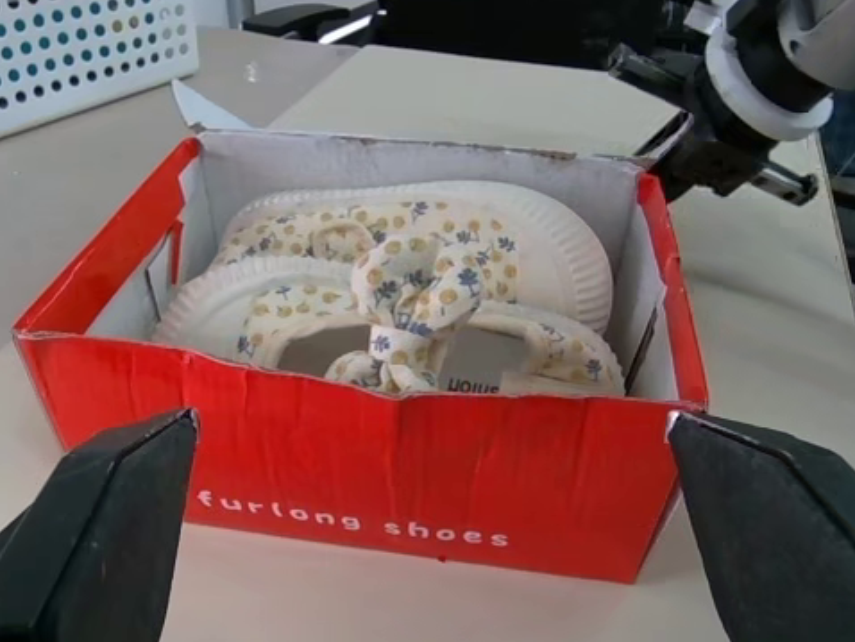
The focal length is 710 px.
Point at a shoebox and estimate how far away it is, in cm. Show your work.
Location: (541, 483)
Edges: (36, 302), (704, 380)
Size in pixels = √((704 - 36)² + (380 - 302)²) = 673 px
Physical size ≈ 20.1 cm
Depth = focal length × physical size / size in pixels = 710 × 20.1 / 673 = 21.2 cm
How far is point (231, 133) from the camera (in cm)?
31.2
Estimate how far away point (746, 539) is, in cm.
8.2
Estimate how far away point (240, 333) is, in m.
0.25
